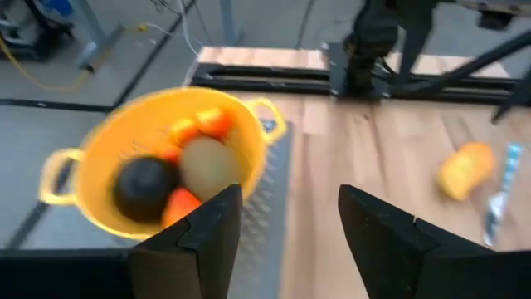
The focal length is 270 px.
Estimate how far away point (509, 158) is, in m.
0.468
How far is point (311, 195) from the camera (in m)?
0.442
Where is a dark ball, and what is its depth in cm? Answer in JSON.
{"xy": [148, 178], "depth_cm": 21.3}
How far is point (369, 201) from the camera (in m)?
0.087
